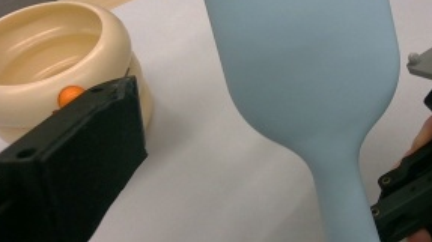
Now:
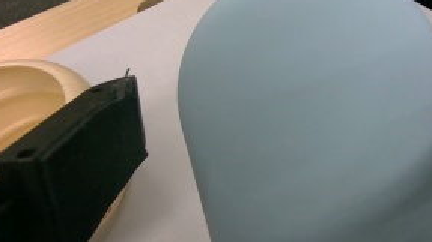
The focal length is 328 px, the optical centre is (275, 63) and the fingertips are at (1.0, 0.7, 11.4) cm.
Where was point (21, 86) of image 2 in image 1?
[66, 26]
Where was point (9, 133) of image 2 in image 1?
[56, 68]
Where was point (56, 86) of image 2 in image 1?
[97, 26]
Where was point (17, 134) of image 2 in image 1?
[62, 73]
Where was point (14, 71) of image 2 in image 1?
[60, 11]
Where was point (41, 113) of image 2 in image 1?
[81, 57]
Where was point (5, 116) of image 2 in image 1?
[50, 56]
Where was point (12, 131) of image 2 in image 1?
[58, 68]
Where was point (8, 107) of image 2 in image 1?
[53, 48]
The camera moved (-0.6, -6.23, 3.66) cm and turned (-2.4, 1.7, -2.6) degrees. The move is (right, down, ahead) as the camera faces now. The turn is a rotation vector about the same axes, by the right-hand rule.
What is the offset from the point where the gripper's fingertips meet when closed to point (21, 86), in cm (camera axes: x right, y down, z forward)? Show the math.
Match in image 1: (66, 26)
Lens distortion: small
With the camera's turn undone = (66, 26) rotated by (2.4, -1.7, 2.6) degrees = (53, 1)
Disparity in y = 1 - 86 = -85 px
Pixels from centre = 1 - 63 = -62 px
Depth = (focal length * move down - pixels from centre * move ahead) / disparity = (328 * (-6.23) - (-62) * 3.66) / (-85) = (-2043.44 - (-226.92)) / (-85) = -1816.52 / (-85) = 21.4 cm
Right of the camera ~ -16.8 cm
Down from the camera ~ 1.5 cm
Offset = (right, down, depth) - fingertips = (-16.8, 1.5, 21.4) - (1.0, 0.7, 11.4) = (-17.8, 0.8, 10.0) cm
Is that point where the fingertips would close? no
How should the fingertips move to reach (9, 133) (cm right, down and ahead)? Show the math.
Match in image 1: (56, 68)
Lens distortion: small
With the camera's turn undone = (56, 68) rotated by (2.4, -1.7, 2.6) degrees = (42, 44)
Disparity in y = 44 - 133 = -89 px
Pixels from centre = 44 - 63 = -19 px
Depth = (focal length * move down - pixels from centre * move ahead) / disparity = (328 * (-6.23) - (-19) * 3.66) / (-89) = (-2043.44 - (-69.54)) / (-89) = -1973.9 / (-89) = 22.2 cm
Right of the camera ~ -18.2 cm
Down from the camera ~ 4.8 cm
Offset = (right, down, depth) - fingertips = (-18.2, 4.8, 22.2) - (1.0, 0.7, 11.4) = (-19.2, 4.1, 10.8) cm
Is that point where the fingertips would close? no
